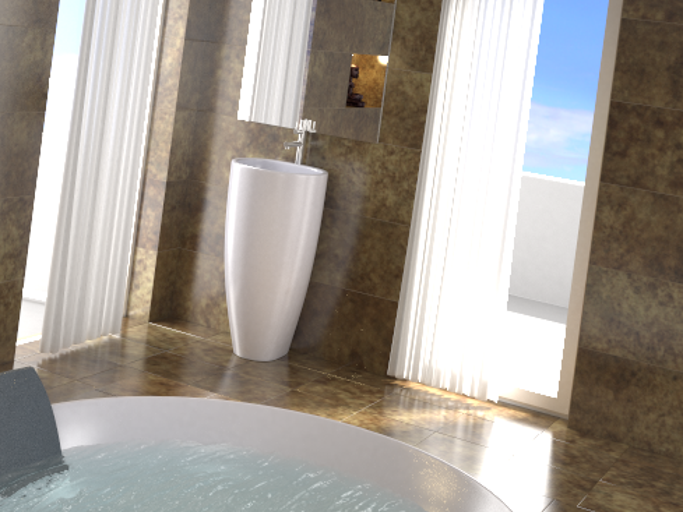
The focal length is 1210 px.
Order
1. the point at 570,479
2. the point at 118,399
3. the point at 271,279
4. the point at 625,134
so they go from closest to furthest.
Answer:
the point at 118,399, the point at 570,479, the point at 625,134, the point at 271,279

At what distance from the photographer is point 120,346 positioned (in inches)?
224

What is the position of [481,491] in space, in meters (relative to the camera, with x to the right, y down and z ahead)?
(0.43, 0.72, 4.04)

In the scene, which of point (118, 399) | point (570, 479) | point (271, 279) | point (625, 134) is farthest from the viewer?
point (271, 279)

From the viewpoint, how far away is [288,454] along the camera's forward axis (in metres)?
4.42

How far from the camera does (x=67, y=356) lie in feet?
17.8

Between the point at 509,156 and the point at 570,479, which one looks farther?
the point at 509,156

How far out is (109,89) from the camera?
5.35m

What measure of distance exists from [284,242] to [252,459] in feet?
4.76

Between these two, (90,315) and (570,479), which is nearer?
(570,479)

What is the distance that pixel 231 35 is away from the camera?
5995 mm

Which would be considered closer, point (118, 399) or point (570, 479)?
point (118, 399)

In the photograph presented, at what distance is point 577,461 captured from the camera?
16.7ft

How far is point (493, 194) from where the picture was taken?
216 inches

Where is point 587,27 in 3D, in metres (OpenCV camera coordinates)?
(4.11, -3.81, 20.06)

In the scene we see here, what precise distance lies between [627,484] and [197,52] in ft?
9.27

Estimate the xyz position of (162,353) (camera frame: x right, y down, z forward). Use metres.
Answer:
(-0.82, 0.44, 5.67)

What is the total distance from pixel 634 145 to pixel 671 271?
54 centimetres

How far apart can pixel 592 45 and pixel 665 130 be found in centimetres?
1555

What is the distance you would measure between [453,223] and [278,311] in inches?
35.3

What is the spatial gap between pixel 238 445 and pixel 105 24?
1.97 m

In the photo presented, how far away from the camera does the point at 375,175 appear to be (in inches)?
226

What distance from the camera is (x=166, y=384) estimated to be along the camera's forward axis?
4846 mm
